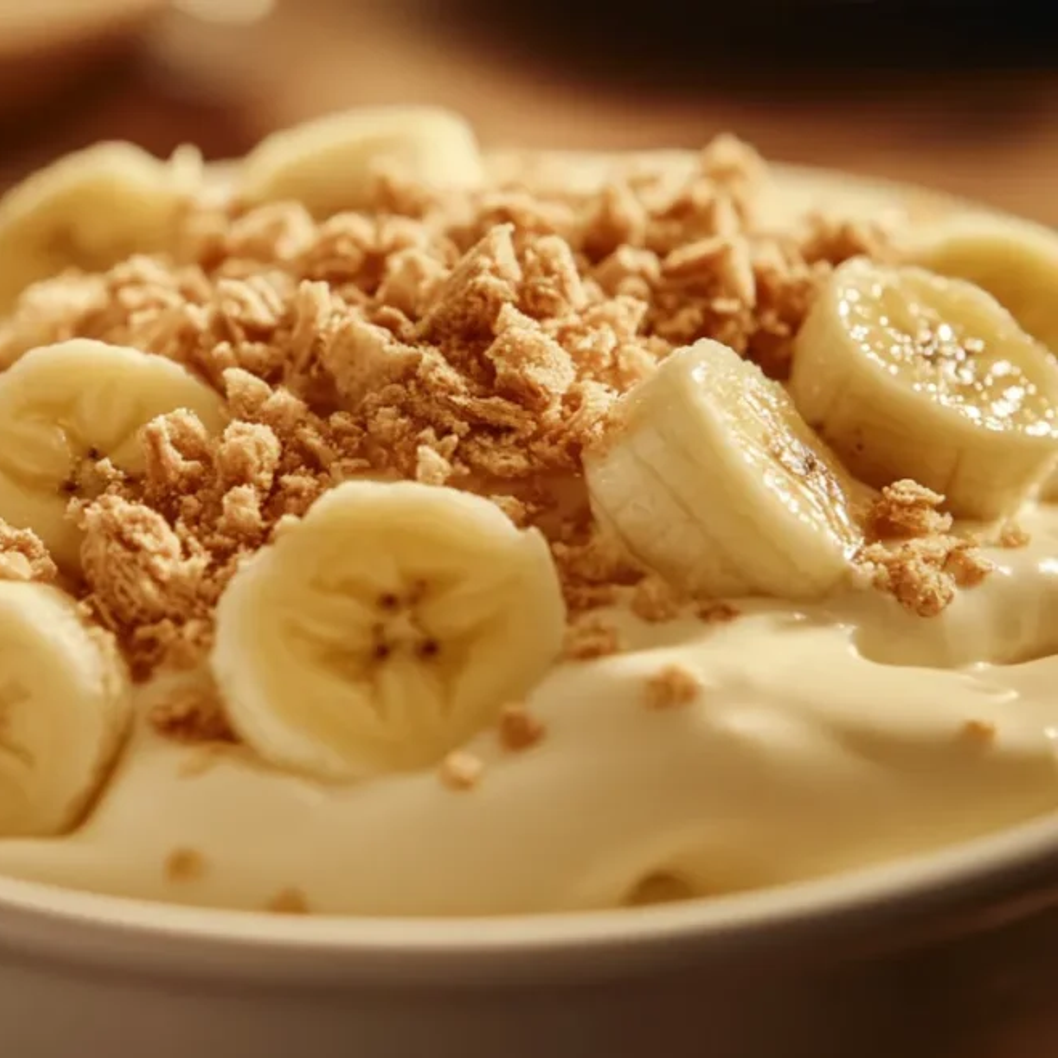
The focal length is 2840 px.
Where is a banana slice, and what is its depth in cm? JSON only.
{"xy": [386, 630], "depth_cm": 24.4}
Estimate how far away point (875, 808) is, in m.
0.235
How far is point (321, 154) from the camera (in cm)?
33.1
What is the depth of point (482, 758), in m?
0.237
